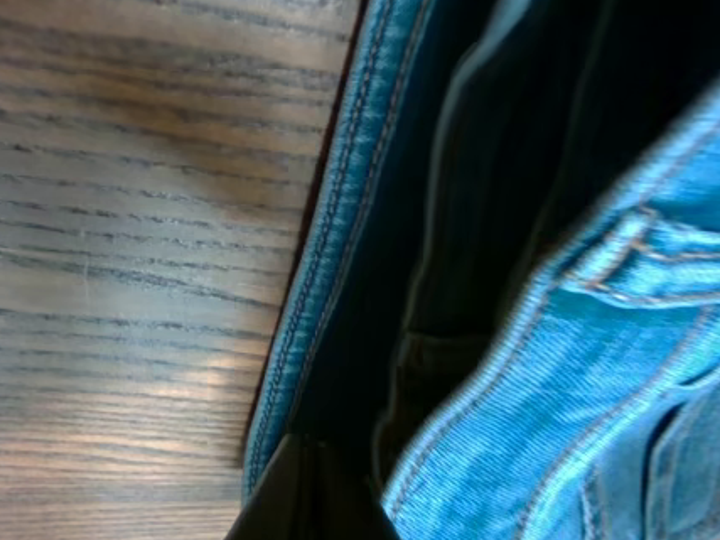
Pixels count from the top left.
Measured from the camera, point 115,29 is 3.1 inches away.
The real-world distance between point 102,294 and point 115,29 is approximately 2.0 inches.
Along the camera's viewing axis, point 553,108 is 4.2 inches out.
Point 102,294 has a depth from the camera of 4.2 inches.
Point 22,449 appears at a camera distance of 4.9 inches.
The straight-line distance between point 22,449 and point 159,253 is 2.5 inches.
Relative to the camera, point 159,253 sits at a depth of 4.1 inches.
